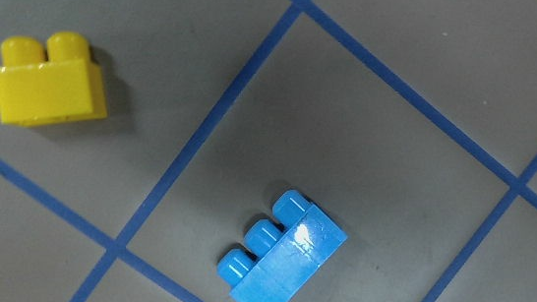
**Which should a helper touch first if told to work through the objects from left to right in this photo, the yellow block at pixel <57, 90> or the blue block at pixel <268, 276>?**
The yellow block.

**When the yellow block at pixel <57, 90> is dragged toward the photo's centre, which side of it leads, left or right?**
Right.

